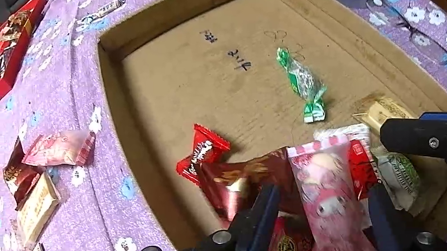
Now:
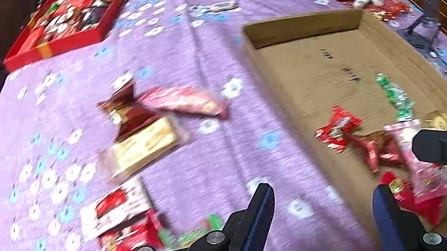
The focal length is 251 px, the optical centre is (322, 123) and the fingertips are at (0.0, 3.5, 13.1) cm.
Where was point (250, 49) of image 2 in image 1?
[102, 63]
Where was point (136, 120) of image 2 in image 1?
[25, 184]
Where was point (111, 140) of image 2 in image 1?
[14, 209]
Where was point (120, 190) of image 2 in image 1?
out of view
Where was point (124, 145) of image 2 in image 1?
[23, 213]
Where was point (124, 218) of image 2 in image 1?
out of view
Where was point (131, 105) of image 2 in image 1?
[20, 168]
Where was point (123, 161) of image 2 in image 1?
[25, 230]
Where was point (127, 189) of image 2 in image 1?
out of view
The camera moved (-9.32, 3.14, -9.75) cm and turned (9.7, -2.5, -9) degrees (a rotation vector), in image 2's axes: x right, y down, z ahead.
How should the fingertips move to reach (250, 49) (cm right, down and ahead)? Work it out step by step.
In image 1: (102, 63)
Lens distortion: too large to triangulate
Estimated depth: about 25.7 cm
Right of the camera: about -7.8 cm
Down from the camera: about -8.1 cm
Offset = (right, down, depth) - fingertips = (-7.8, -8.1, 25.7) - (0.0, 3.5, 13.1) = (-7.8, -11.6, 12.6) cm
Between the fingers? no
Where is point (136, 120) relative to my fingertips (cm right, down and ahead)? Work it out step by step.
In image 1: (25, 184)
Lens distortion: too large to triangulate
Estimated depth: about 19.4 cm
Right of the camera: about -17.9 cm
Down from the camera: about -0.3 cm
Offset = (right, down, depth) - fingertips = (-17.9, -0.3, 19.4) - (0.0, 3.5, 13.1) = (-17.9, -3.8, 6.3) cm
Between the fingers? no
